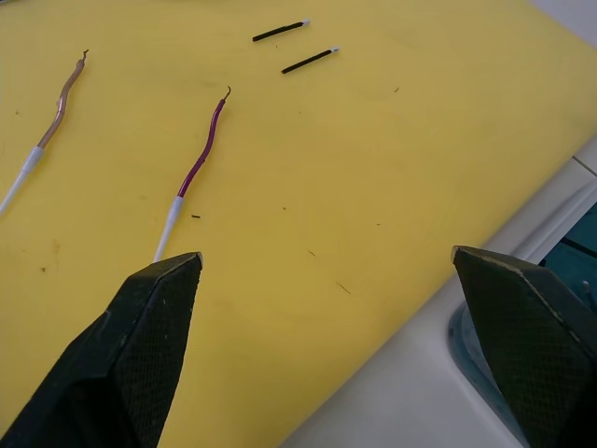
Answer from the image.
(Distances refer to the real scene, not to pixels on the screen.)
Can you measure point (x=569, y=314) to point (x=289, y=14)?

283 millimetres

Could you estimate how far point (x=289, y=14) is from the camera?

279 millimetres

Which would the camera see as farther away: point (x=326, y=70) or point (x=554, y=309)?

point (x=326, y=70)

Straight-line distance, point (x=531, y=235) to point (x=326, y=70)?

177 millimetres

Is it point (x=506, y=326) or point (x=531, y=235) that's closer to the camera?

point (x=506, y=326)

